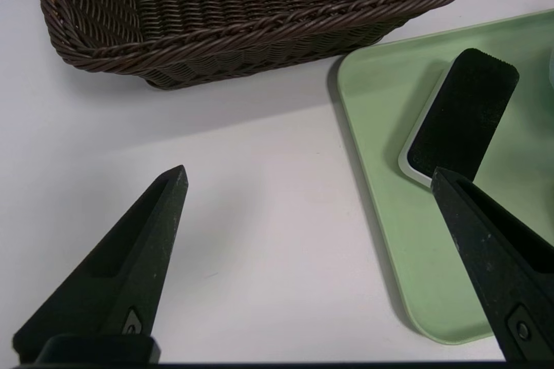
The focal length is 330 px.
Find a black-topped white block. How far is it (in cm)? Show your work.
Pixel: (461, 116)
Edge pixels: (427, 186), (487, 54)
Apparent size = sqrt((487 - 427)^2 + (186 - 54)^2) = 145 px
Physical size: about 13.1 cm
Depth = focal length * physical size / apparent size = 330 * 13.1 / 145 = 29.8 cm
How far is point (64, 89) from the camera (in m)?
0.32
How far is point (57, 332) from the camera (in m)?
0.06
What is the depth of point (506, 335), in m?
0.08
